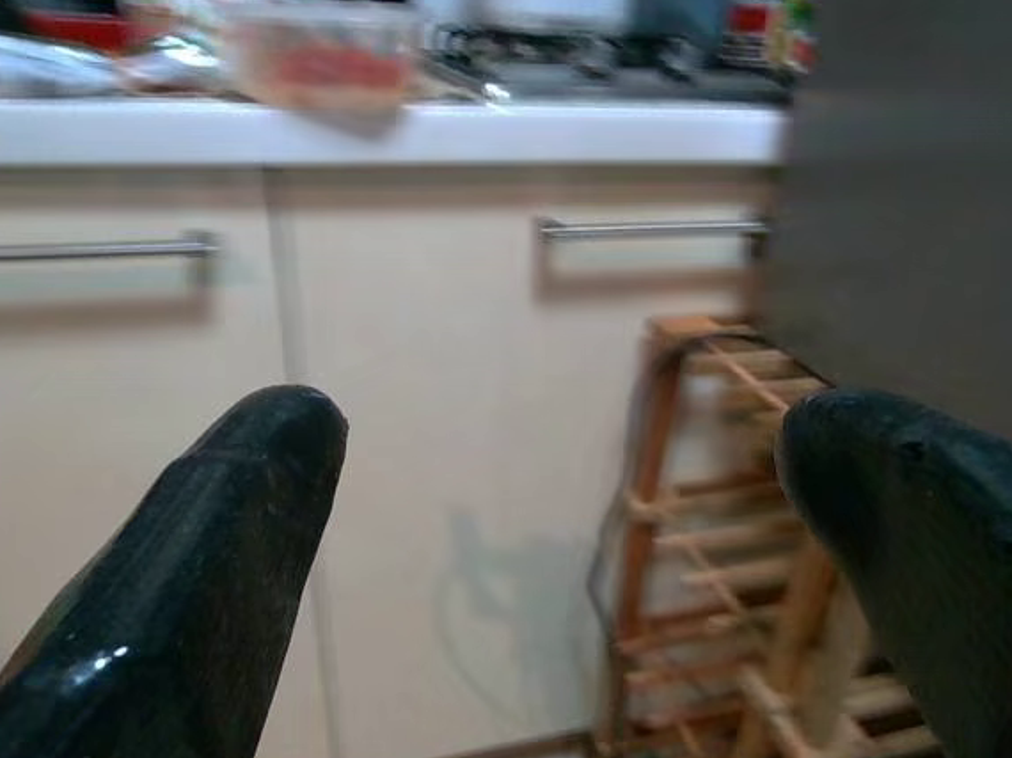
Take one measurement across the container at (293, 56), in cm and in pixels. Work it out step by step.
Actual size ≈ 13.0 cm
Edges: (222, 56), (416, 56)
Size in pixels = 416 - 222 = 194 px
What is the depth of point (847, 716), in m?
0.454
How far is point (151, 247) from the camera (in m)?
0.478
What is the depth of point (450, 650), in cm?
72.4
